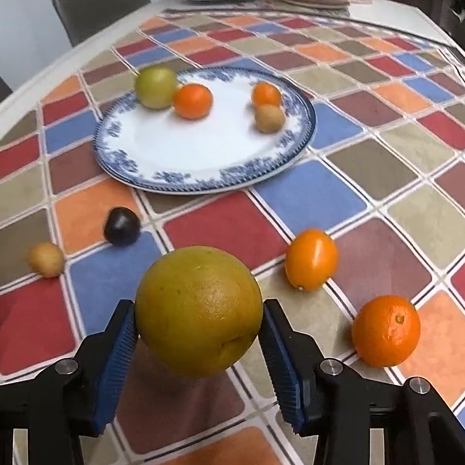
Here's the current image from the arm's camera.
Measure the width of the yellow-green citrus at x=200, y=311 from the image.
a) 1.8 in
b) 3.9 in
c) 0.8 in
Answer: a) 1.8 in
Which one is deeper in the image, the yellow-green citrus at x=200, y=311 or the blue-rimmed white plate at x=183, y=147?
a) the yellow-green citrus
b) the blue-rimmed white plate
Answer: b) the blue-rimmed white plate
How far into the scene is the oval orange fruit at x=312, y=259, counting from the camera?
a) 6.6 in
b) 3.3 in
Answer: a) 6.6 in
